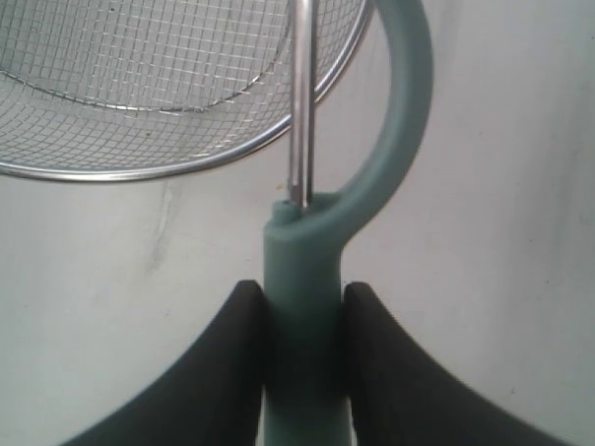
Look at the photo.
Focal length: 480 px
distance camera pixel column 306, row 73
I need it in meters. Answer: 0.104 m.
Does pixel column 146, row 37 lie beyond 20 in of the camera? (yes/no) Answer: No.
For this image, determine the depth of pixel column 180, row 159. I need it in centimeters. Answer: 27.2 cm.
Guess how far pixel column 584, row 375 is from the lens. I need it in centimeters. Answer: 24.5 cm.
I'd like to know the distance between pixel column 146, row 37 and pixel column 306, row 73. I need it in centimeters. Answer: 20.4 cm.
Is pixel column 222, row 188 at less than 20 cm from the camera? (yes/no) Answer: No.
